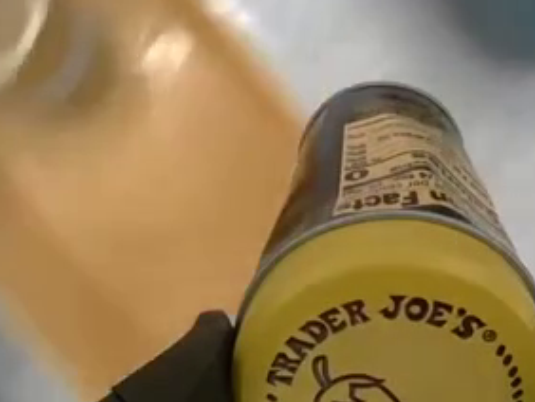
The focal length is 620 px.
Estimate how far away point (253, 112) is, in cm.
31.4
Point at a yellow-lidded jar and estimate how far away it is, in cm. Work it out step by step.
Pixel: (393, 370)
Endpoints: (233, 381), (509, 245)
Size in the image = sqrt((509 - 233)**2 + (381 - 245)**2) = 308 px
Physical size ~ 4.5 cm
Depth = focal length * physical size / size in the image = 620 * 4.5 / 308 = 9.1 cm
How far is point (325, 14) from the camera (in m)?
0.317
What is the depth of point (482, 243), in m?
0.087
